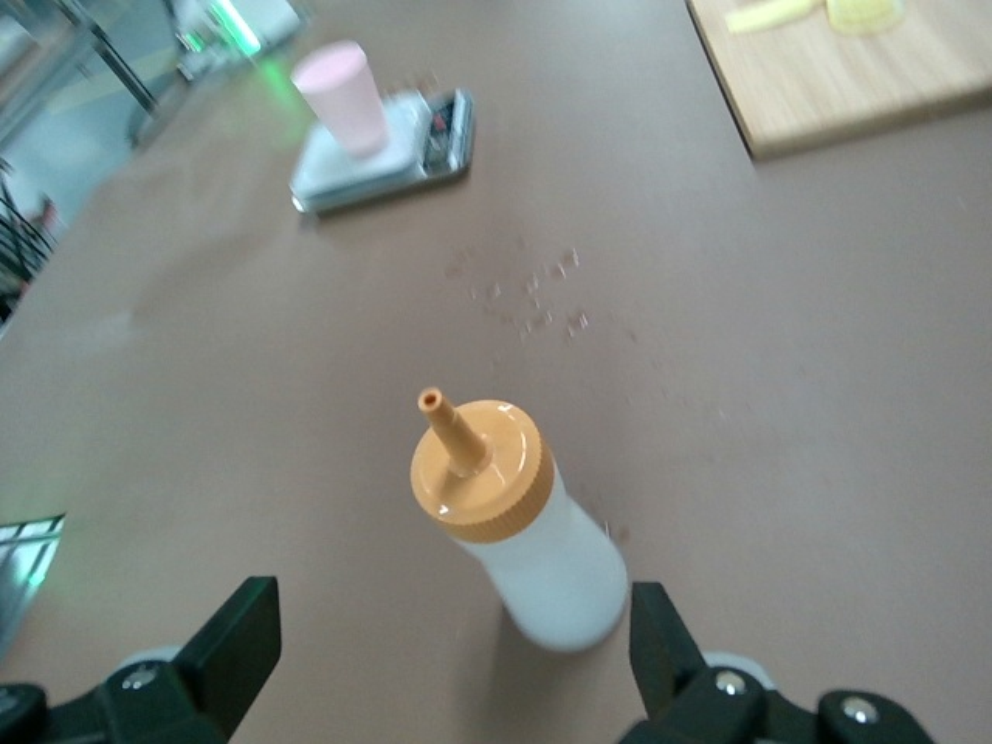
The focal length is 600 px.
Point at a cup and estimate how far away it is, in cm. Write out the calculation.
Location: (335, 81)
Opposite edges: (316, 51), (383, 144)
Apparent span = sqrt((383 - 316)^2 + (144 - 51)^2) = 115 px
Physical span: about 11.9 cm
Depth = focal length * physical span / apparent span = 600 * 11.9 / 115 = 62.1 cm
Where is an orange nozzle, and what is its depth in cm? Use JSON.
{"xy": [470, 453], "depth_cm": 21.4}
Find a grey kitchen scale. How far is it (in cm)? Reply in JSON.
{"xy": [428, 151], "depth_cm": 63.4}
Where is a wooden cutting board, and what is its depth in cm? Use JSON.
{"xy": [803, 84], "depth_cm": 52.0}
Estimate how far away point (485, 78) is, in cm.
73.9
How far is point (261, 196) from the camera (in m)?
0.738
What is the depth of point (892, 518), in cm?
31.3
